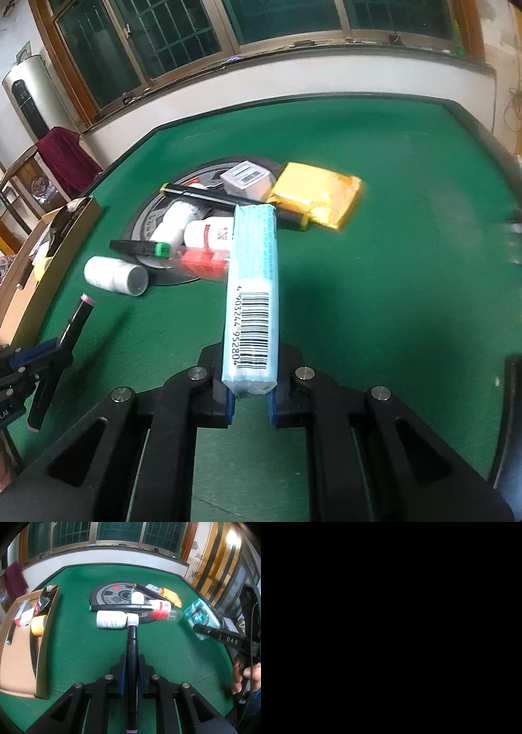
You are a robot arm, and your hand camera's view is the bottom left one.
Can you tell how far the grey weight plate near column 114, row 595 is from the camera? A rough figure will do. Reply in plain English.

I'd estimate 28 cm.

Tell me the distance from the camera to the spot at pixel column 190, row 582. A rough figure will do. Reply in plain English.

About 128 cm from the camera.

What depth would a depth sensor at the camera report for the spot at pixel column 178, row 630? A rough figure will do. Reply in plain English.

The spot at pixel column 178, row 630 sits about 23 cm away.

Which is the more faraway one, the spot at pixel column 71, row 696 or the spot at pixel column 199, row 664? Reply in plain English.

the spot at pixel column 199, row 664

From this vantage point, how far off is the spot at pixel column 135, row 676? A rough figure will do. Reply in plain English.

About 11 cm from the camera.

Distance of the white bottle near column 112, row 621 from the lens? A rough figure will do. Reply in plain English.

I'd say 17 cm.

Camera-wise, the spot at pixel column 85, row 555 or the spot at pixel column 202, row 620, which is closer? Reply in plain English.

The spot at pixel column 202, row 620.

